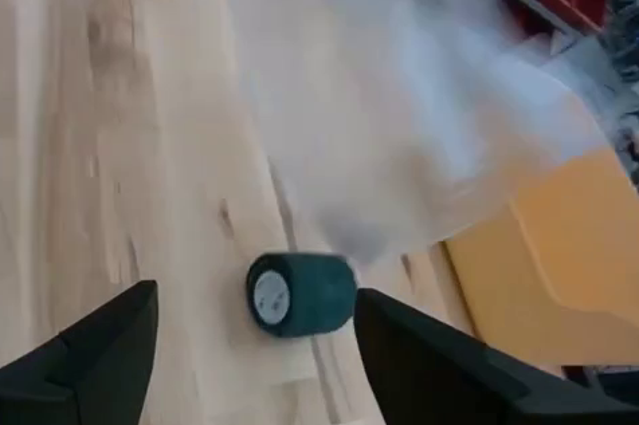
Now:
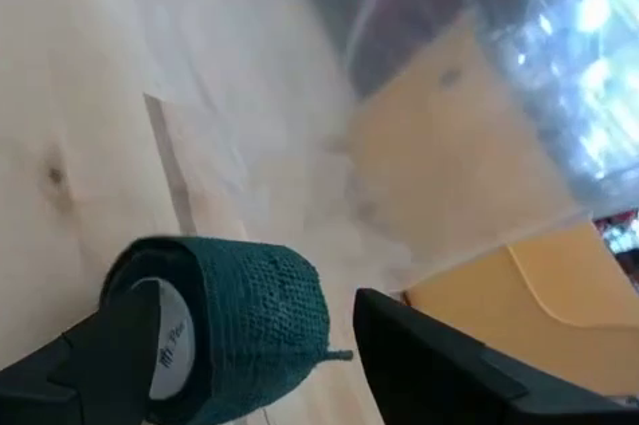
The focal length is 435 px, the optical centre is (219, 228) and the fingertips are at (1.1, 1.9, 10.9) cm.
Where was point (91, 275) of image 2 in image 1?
[242, 265]
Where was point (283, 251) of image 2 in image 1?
[336, 261]
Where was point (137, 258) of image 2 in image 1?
[265, 262]
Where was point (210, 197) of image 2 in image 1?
[303, 221]
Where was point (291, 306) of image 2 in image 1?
[338, 288]
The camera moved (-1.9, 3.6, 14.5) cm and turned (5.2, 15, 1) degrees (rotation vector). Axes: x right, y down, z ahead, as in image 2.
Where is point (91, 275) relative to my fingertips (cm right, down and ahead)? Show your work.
Match in image 1: (242, 265)
Lens distortion: small
Without the rotation = (242, 265) rotated by (-5.2, -15, -1) degrees = (127, 307)
Disparity in x = 127 - 91 = 36 px
Pixels from centre = 127 - 219 = -92 px
Depth = (focal length · move right - pixels from centre · move ahead) / disparity = (435 · (-1.9) - (-92) · 14.5) / 36 = (-826.5 - (-1334)) / 36 = 507.5 / 36 = 14.1 cm
Right of the camera = (x - centre x) · depth / focal length = (91 - 219) · 14.1 / 435 = -4.1 cm
Down from the camera = (y - centre y) · depth / focal length = (275 - 228) · 14.1 / 435 = 1.5 cm
From the fingertips = (right, down, depth) - fingertips = (-4.1, 1.5, 14.1) - (1.1, 1.9, 10.9) = (-5.2, -0.4, 3.2) cm
Would the fingertips close on that exact spot? no
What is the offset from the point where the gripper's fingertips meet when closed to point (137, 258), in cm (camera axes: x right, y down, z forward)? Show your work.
Match in image 1: (265, 262)
Lens distortion: small
Without the rotation = (265, 262) rotated by (-5.2, -15, -1) degrees = (151, 303)
Disparity in y = 303 - 258 = 45 px
Pixels from centre = 303 - 228 = 75 px
Depth = (focal length · move down - pixels from centre · move ahead) / disparity = (435 · 3.6 - 75 · 14.5) / 45 = (1566 - 1087.5) / 45 = 478.5 / 45 = 10.6 cm
Right of the camera = (x - centre x) · depth / focal length = (137 - 219) · 10.6 / 435 = -2.0 cm
Down from the camera = (y - centre y) · depth / focal length = (258 - 228) · 10.6 / 435 = 0.7 cm
From the fingertips = (right, down, depth) - fingertips = (-2.0, 0.7, 10.6) - (1.1, 1.9, 10.9) = (-3.1, -1.2, -0.3) cm
Would the fingertips close on that exact spot? maybe
